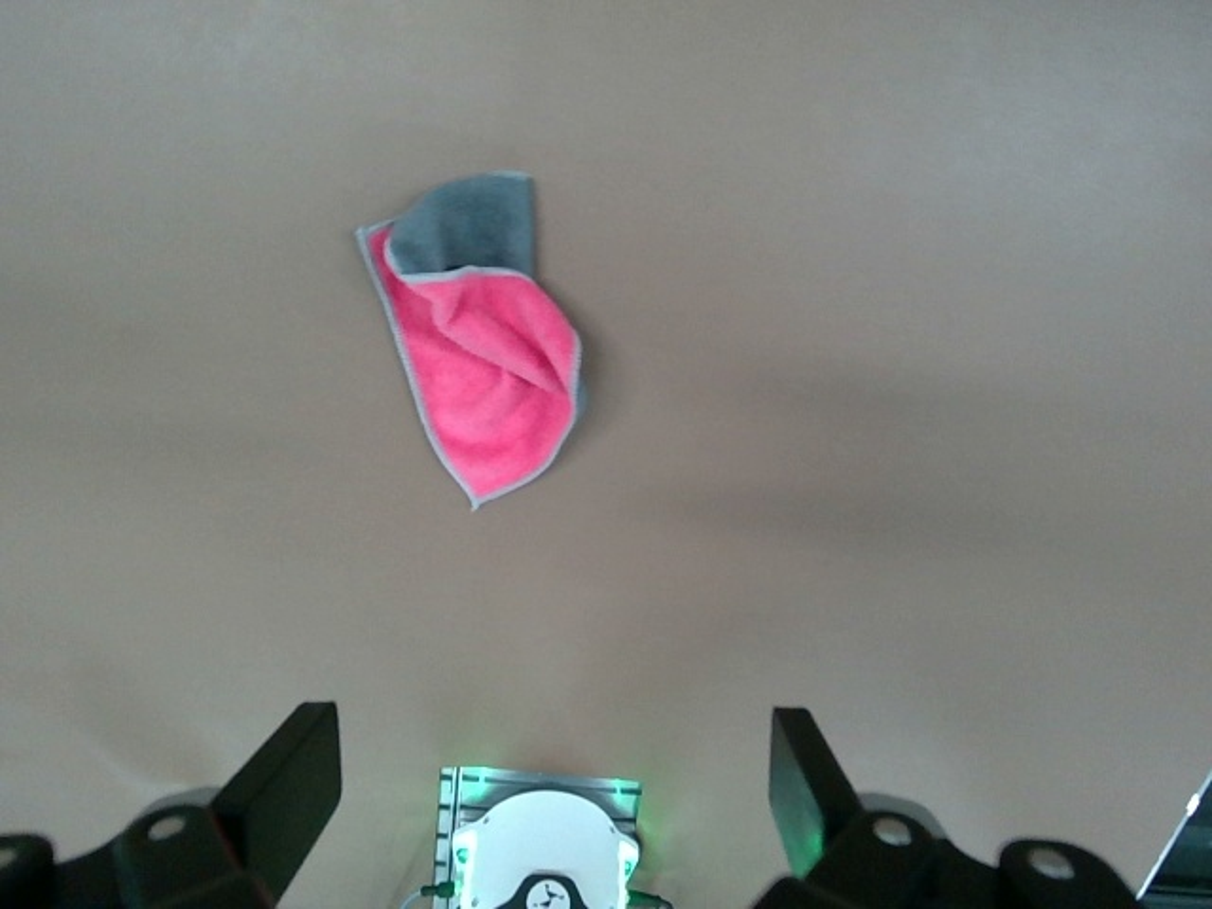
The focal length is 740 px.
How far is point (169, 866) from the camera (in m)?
0.10
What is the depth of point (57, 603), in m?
0.62
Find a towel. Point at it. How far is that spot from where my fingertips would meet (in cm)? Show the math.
Where the fingertips would meet: pixel (562, 724), depth ≈ 16.4 cm
Towel: pixel (489, 349), depth ≈ 51.5 cm
Ahead = object depth − fingertip depth = 51.5 − 16.4 = 35.1 cm
Right of the fingertips ≈ -7.4 cm
Down from the fingertips ≈ -13.6 cm
Straight-line distance = √(ahead² + right² + down²) = √(35.1² + (-7.4)² + (-13.6)²) = 38.4 cm
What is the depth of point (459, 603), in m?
0.64
